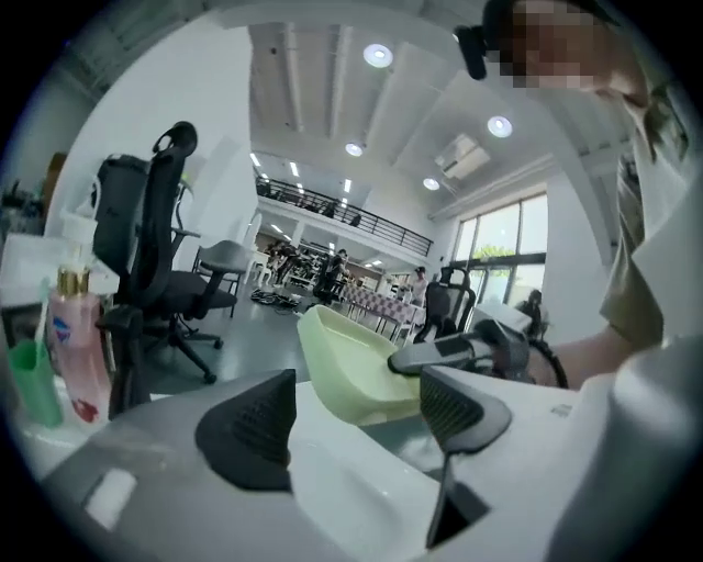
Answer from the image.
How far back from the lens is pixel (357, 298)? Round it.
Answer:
2.4 m
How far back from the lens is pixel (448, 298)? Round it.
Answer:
1.3 m
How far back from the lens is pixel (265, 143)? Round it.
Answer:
5.0 m
